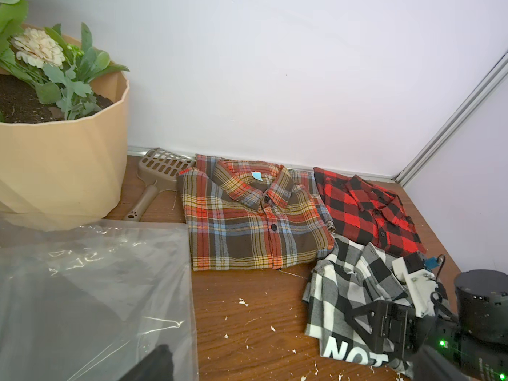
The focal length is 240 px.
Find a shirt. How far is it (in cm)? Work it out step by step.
Location: (257, 222)
Edges: (184, 213), (325, 209)
Span in pixels = √((325 - 184)² + (213 - 209)²) = 141 px
Physical span ≈ 27.4 cm
Distance = focal length · physical span / span in pixels = 240 · 27.4 / 141 = 46.6 cm
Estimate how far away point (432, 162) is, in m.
0.74
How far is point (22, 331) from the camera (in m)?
0.27
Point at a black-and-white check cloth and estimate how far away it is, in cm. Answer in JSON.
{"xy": [354, 278], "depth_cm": 46.3}
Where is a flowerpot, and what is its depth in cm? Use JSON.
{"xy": [46, 172], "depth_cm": 26.2}
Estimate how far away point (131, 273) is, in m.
0.34
